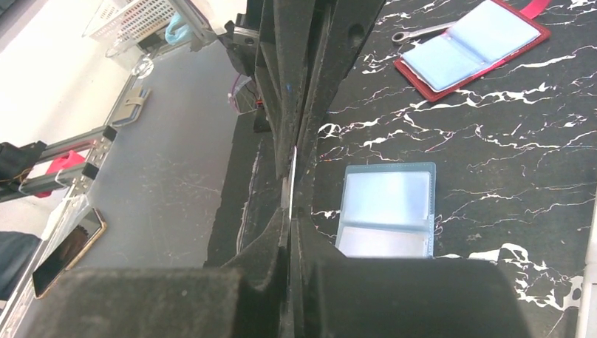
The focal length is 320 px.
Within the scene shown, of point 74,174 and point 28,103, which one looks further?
point 28,103

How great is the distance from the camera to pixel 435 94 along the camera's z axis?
0.41 m

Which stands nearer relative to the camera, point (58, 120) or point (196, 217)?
point (196, 217)

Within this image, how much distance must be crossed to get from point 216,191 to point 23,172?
665 mm

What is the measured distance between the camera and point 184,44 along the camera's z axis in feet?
2.87

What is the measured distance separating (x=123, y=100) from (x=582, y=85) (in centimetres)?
89.8

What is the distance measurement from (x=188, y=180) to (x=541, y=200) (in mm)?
488

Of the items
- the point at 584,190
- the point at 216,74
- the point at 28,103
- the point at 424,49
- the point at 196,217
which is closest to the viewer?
the point at 584,190

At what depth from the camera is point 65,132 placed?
1.92 meters

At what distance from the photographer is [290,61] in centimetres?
14.9

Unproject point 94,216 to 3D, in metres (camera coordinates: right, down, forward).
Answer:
(-0.390, 0.090, 0.604)

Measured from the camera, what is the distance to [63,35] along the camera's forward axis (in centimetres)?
204.7

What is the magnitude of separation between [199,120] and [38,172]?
0.52 meters

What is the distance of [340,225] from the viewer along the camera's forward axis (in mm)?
370

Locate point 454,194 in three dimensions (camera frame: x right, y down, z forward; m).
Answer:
(0.165, 0.027, 0.339)

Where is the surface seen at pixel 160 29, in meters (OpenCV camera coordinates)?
(-0.405, -0.409, 0.935)

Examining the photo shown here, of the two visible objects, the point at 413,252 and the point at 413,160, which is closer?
the point at 413,252

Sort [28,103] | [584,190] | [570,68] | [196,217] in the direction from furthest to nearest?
1. [28,103]
2. [196,217]
3. [570,68]
4. [584,190]

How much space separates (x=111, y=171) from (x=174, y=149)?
0.18 meters

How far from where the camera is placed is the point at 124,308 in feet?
0.10

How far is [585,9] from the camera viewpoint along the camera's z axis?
1.273 ft

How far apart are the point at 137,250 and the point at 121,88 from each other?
1.982 feet

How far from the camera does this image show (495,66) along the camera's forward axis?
39.7 centimetres
